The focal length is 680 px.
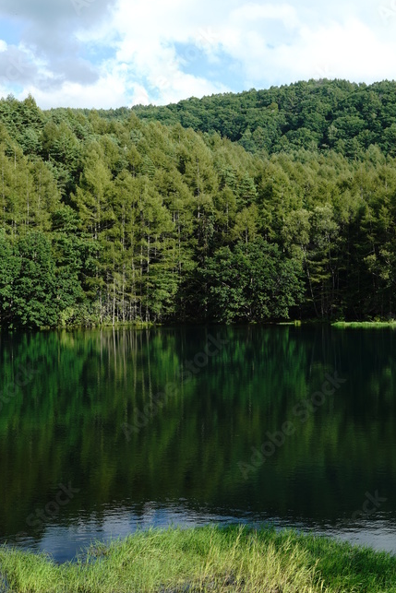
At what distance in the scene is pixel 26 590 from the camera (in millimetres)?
12302

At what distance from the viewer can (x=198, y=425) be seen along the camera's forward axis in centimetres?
2819

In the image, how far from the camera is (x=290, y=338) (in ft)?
218

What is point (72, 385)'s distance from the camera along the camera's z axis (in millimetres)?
38810

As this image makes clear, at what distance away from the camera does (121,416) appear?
30.3 m

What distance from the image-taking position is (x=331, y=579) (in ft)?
39.8

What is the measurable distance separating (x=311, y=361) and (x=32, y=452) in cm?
2693

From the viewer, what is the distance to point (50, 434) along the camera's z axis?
26905 millimetres

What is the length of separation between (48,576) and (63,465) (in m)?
9.90

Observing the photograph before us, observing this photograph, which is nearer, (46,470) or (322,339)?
(46,470)

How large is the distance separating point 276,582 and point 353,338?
54025mm

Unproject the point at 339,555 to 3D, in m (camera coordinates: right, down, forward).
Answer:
(2.77, 5.08, 13.40)

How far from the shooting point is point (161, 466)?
2211 cm

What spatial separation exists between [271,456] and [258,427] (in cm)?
472

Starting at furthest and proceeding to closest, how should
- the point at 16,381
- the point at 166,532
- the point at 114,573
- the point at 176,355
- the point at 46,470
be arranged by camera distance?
the point at 176,355 → the point at 16,381 → the point at 46,470 → the point at 166,532 → the point at 114,573

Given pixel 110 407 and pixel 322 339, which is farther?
pixel 322 339

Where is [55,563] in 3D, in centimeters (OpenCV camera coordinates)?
(-285, 537, 1386)

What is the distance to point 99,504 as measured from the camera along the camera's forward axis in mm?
18310

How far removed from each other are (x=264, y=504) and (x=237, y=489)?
1.72 m

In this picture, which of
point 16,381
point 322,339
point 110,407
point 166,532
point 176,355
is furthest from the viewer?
point 322,339

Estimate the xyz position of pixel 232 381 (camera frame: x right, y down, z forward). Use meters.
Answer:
(2.01, 4.97, 39.81)

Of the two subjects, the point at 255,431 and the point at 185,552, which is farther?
the point at 255,431

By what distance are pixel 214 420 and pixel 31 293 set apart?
5307 cm
